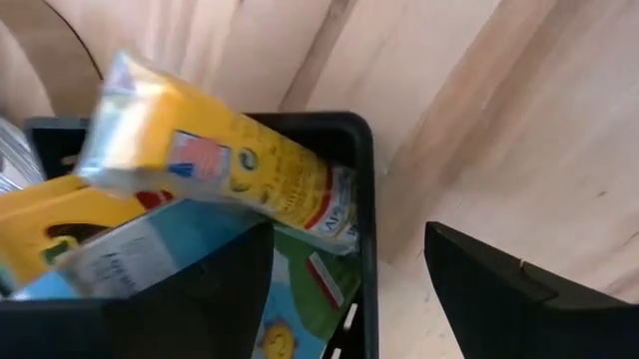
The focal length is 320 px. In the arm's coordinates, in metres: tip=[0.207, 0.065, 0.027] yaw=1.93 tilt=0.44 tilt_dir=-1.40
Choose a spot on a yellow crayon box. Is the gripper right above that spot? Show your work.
Yellow crayon box: pixel (220, 159)
Spot straight below the gripper: (355, 234)
Offset right in the picture ≈ -0.017 m
Offset up in the picture ≈ 0.033 m
Picture right, in the arm's axes = (cos(yaw), sin(yaw)) = (cos(1.93), sin(1.93)) = (-0.352, 0.936)
Picture up, in the arm's axes = (-sin(yaw), cos(yaw)) = (-0.936, -0.352)
Move = offset right × picture right + offset up × picture up = -0.017 × (-0.352, 0.936) + 0.033 × (-0.936, -0.352) = (-0.025, -0.028) m
Goal = tip + move = (0.207, 0.065) + (-0.025, -0.028) = (0.182, 0.037) m
Distance to move = √((-0.025)² + (-0.028)²) = 0.038 m
Lined up (within 0.02 m)? 0.038 ≥ 0.02, so no
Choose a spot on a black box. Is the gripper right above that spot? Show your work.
Black box: pixel (364, 189)
Spot straight below the gripper: (355, 234)
Offset right in the picture ≈ 0.007 m
Offset up in the picture ≈ 0.022 m
Picture right, in the arm's axes = (cos(yaw), sin(yaw)) = (cos(1.93), sin(1.93)) = (-0.352, 0.936)
Picture up, in the arm's axes = (-sin(yaw), cos(yaw)) = (-0.936, -0.352)
Move = offset right × picture right + offset up × picture up = 0.007 × (-0.352, 0.936) + 0.022 × (-0.936, -0.352) = (-0.023, -0.001) m
Goal = tip + move = (0.207, 0.065) + (-0.023, -0.001) = (0.184, 0.064) m
Distance to move = √((-0.023)² + (-0.001)²) = 0.023 m
Lined up (within 0.02 m)? 0.023 ≥ 0.02, so no
